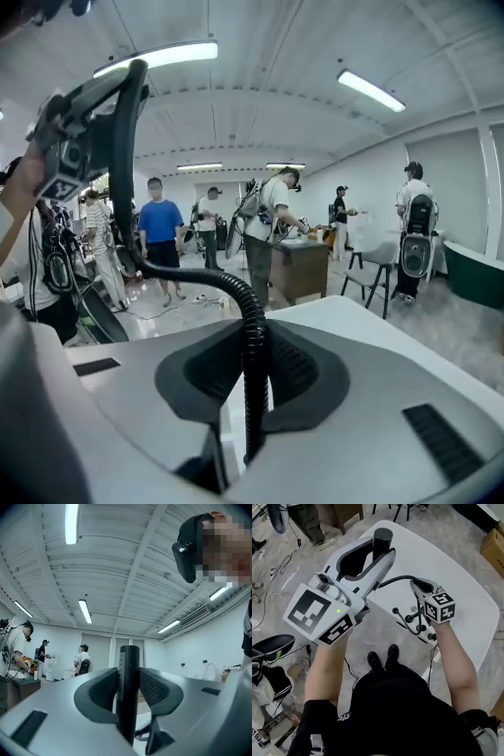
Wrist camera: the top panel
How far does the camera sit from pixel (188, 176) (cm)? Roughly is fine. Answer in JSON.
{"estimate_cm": 470}

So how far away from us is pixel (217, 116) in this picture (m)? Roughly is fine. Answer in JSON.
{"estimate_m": 2.10}

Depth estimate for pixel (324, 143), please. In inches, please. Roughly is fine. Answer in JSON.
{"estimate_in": 125}

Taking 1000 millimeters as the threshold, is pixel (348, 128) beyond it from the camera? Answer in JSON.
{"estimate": true}

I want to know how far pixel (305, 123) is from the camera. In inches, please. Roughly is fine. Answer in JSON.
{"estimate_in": 93}

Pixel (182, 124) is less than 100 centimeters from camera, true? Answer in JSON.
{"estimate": false}

